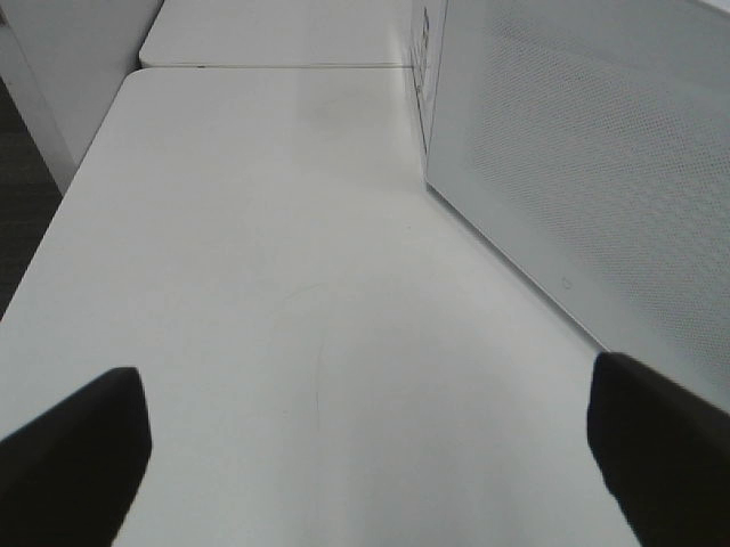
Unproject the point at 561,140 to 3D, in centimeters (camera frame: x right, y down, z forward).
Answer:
(13.4, -7.3, 38.2)

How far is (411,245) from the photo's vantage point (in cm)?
51.2

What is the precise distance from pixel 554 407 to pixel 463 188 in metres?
0.201

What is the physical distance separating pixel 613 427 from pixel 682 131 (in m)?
0.251

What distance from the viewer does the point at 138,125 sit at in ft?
2.080

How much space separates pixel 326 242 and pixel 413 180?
0.122 metres

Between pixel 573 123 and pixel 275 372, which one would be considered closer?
pixel 573 123

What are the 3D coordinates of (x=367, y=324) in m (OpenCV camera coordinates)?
(0.004, 0.061, 0.452)

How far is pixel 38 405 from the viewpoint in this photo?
1.318 feet

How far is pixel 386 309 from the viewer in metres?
0.462

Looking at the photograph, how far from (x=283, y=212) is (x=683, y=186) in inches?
13.33

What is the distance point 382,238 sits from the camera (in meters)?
0.518

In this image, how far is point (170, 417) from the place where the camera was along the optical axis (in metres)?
0.397

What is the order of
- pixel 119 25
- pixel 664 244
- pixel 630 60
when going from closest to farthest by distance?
pixel 630 60 < pixel 664 244 < pixel 119 25

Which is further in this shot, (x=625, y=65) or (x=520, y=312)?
(x=520, y=312)

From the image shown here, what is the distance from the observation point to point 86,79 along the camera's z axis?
23.89 inches

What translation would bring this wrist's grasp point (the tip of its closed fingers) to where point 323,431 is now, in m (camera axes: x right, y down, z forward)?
(-0.027, 0.095, 0.270)

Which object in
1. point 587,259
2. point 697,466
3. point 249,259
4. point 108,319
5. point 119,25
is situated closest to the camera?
point 697,466

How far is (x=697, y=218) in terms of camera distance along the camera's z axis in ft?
1.045

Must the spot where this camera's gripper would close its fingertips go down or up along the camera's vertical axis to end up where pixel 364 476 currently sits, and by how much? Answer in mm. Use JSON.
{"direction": "down", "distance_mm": 117}

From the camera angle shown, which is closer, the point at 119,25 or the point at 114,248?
the point at 114,248

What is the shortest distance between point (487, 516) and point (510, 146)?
258 millimetres

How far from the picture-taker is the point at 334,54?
0.745 metres

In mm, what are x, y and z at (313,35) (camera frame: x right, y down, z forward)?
(-69, -293, 779)

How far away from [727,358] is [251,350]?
0.318 metres

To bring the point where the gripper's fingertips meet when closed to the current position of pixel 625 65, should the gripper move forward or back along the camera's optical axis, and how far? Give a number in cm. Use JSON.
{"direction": "forward", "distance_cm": 19.9}

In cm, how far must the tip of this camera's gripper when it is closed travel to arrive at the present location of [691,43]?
26.7
